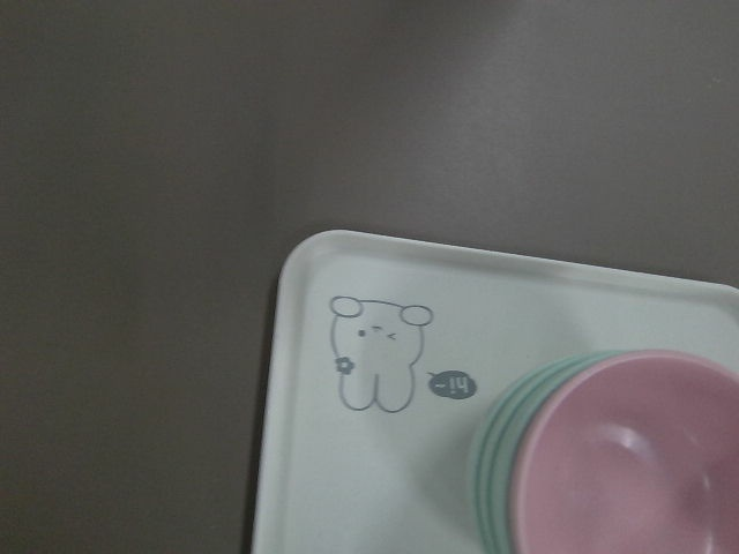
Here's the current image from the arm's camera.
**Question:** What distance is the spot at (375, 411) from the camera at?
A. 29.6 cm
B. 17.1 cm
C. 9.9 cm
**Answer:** A

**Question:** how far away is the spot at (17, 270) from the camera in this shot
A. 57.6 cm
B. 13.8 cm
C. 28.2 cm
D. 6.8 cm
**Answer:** C

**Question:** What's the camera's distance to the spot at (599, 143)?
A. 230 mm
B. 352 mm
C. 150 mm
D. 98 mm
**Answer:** B

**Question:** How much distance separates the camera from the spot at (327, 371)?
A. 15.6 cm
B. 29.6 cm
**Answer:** B

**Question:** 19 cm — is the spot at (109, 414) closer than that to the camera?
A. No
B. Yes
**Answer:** A

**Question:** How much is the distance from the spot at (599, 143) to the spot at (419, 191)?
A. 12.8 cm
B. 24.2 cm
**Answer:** A

